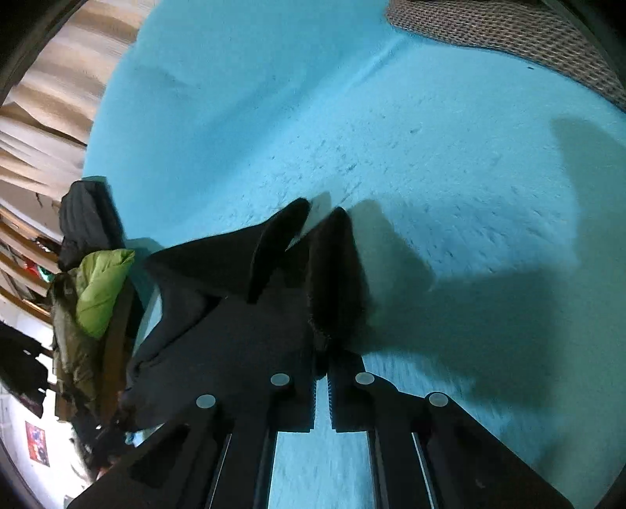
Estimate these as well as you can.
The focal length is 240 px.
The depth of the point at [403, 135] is 0.168 m.
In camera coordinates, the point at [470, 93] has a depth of 0.132 m.
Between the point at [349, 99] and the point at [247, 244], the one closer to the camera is the point at [247, 244].
